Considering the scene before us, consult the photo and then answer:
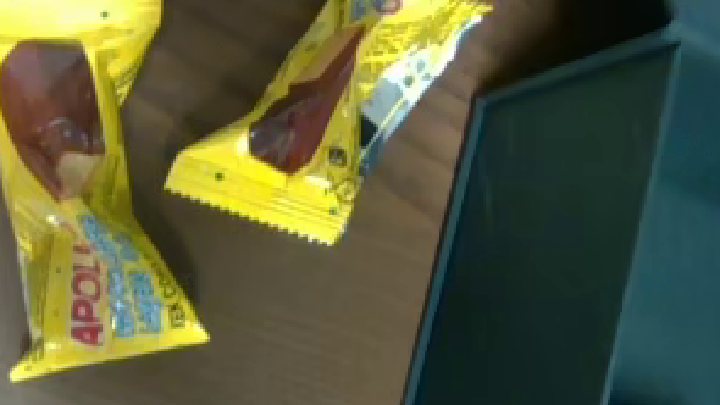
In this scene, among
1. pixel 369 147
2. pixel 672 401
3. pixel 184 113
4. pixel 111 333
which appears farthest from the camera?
pixel 672 401

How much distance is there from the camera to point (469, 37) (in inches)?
11.90

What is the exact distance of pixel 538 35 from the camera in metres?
0.317

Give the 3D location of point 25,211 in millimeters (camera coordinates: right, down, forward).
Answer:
(-91, 2, 205)

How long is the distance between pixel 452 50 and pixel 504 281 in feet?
0.258

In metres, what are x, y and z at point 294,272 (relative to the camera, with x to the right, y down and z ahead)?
(-0.022, 0.023, 0.259)

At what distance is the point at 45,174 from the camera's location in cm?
19.3

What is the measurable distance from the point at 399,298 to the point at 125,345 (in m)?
0.106

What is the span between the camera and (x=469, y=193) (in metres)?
0.284

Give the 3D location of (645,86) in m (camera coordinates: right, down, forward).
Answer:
(0.074, -0.030, 0.234)

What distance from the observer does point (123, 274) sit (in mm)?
199

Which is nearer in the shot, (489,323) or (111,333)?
(111,333)

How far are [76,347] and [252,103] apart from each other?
0.100m

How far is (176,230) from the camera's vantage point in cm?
24.0

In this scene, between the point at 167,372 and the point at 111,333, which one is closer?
the point at 111,333

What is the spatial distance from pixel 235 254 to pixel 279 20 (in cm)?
7.8

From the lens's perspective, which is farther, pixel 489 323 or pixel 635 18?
pixel 635 18

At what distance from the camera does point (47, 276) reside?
0.662 feet

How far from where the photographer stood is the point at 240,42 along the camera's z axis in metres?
0.258

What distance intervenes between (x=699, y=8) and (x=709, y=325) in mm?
151

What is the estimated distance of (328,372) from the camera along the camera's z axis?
0.857 feet

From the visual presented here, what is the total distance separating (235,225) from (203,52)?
2.18 inches

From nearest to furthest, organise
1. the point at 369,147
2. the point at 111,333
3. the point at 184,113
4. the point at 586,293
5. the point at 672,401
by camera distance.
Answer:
the point at 111,333, the point at 586,293, the point at 184,113, the point at 369,147, the point at 672,401
